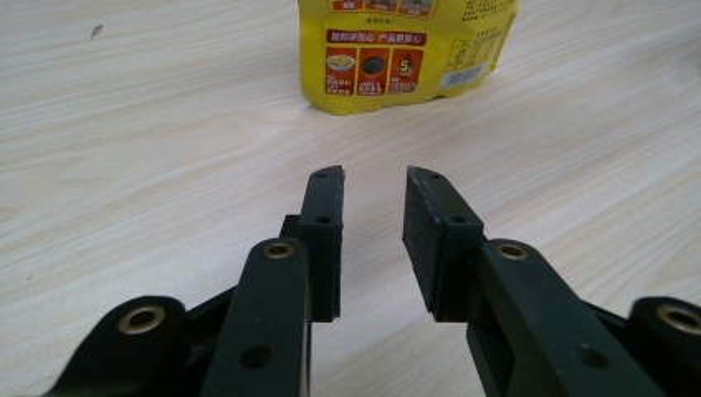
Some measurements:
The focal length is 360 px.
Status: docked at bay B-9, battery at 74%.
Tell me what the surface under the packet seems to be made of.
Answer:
It seems to be made of light wood or a wood-effect laminate.
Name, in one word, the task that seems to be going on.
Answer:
Grasping
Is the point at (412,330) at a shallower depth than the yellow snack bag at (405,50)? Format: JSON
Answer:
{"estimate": true}
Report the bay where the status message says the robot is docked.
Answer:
The robot is docked at bay B-9.
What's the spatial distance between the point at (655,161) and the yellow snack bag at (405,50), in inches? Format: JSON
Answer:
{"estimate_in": 6.5}
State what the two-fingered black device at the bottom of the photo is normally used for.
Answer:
It is normally used for gripping and picking up objects.
